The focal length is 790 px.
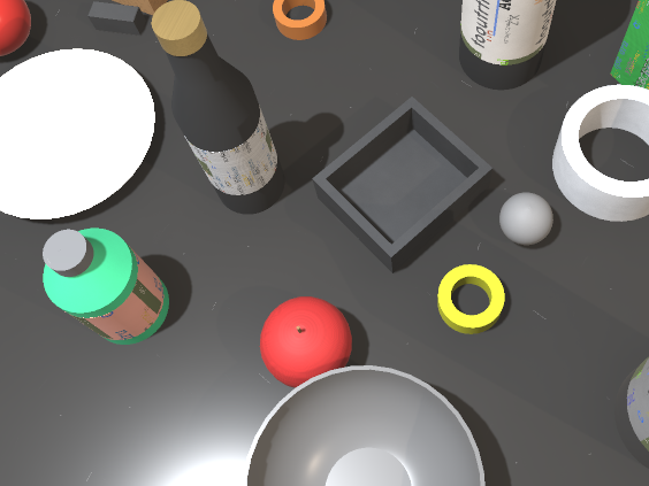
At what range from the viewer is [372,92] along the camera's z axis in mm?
718

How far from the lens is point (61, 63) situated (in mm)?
749

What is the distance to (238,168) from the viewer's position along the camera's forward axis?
608mm

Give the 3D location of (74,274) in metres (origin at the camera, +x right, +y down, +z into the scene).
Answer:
(-0.169, 0.021, 0.550)

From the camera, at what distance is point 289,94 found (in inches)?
28.61

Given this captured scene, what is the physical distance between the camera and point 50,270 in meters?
0.570

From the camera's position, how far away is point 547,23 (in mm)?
635

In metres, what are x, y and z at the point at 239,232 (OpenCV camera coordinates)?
(-0.072, -0.009, 0.682)

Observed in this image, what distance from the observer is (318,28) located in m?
0.741

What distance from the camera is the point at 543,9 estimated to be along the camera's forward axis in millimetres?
608

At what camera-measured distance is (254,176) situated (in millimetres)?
629

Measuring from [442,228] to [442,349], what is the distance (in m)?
0.103

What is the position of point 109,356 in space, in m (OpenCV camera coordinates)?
(-0.173, 0.091, 0.655)
